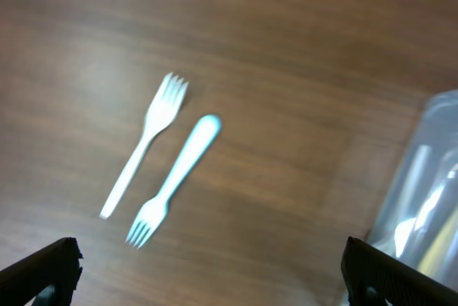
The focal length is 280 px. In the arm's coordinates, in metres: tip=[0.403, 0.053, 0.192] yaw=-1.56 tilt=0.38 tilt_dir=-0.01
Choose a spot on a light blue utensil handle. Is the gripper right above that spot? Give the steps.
Light blue utensil handle: pixel (207, 128)
Spot straight below the gripper: (209, 170)
Offset right in the image ≈ -0.003 m
Offset up in the image ≈ 0.046 m
Image right, in the arm's axes = (cos(yaw), sin(yaw)) = (cos(-1.56), sin(-1.56)) = (0.011, -1.000)
Image up, in the arm's axes = (-sin(yaw), cos(yaw)) = (1.000, 0.011)
Move = offset right * image right + offset up * image up = -0.003 * (0.011, -1.000) + 0.046 * (1.000, 0.011) = (0.046, 0.004) m
Goal = tip + move = (0.403, 0.053) + (0.046, 0.004) = (0.449, 0.057) m
Length of the move = sqrt(0.046^2 + 0.004^2) = 0.046 m
Lined up (within 0.02 m)? 0.046 >= 0.02, so no
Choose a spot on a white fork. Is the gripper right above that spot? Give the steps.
White fork: pixel (165, 104)
Spot straight below the gripper: (209, 170)
Offset right in the image ≈ -0.047 m
Offset up in the image ≈ 0.071 m
Image right, in the arm's axes = (cos(yaw), sin(yaw)) = (cos(-1.56), sin(-1.56)) = (0.011, -1.000)
Image up, in the arm's axes = (-sin(yaw), cos(yaw)) = (1.000, 0.011)
Move = offset right * image right + offset up * image up = -0.047 * (0.011, -1.000) + 0.071 * (1.000, 0.011) = (0.070, 0.048) m
Goal = tip + move = (0.403, 0.053) + (0.070, 0.048) = (0.473, 0.101) m
Length of the move = sqrt(0.070^2 + 0.048^2) = 0.085 m
Lined up (within 0.02 m)? 0.085 >= 0.02, so no
